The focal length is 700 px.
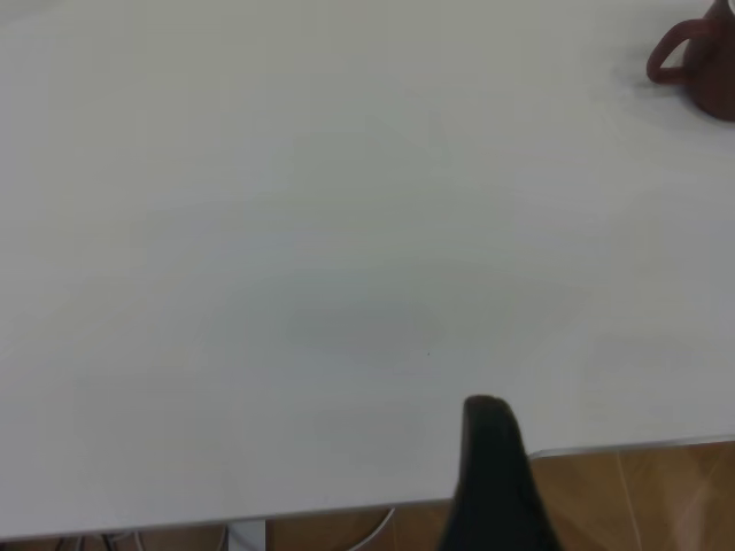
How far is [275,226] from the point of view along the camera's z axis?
53.8 centimetres

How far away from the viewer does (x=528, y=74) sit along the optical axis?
0.591 m

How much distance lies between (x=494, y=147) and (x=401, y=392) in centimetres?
21.5

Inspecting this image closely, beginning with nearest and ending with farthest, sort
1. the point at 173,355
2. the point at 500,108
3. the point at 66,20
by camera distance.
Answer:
the point at 173,355, the point at 500,108, the point at 66,20

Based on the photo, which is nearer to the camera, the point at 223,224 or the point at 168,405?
the point at 168,405

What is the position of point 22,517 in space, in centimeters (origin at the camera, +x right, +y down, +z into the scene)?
(-22.6, 15.0, 45.4)

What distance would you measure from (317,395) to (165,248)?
16.5 cm

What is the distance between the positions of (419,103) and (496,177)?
9.3cm

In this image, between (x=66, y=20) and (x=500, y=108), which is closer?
(x=500, y=108)

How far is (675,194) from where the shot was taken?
540mm

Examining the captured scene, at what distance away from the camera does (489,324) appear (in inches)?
19.69

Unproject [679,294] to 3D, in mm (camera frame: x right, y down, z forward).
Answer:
(216, 8, 506)

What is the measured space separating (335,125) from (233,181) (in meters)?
0.095

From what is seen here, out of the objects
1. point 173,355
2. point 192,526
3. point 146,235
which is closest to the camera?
point 192,526

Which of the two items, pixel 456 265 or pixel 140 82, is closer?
pixel 456 265

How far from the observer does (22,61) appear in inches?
24.10

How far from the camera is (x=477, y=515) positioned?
9.1 cm

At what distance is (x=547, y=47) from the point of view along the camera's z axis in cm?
60.2

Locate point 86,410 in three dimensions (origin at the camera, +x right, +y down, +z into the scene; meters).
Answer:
(-0.196, 0.086, 0.483)

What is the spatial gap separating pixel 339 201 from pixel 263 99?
0.119 m

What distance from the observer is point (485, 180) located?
55.0 centimetres

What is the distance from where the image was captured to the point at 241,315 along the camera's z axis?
0.508m

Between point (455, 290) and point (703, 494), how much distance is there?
3.507 ft
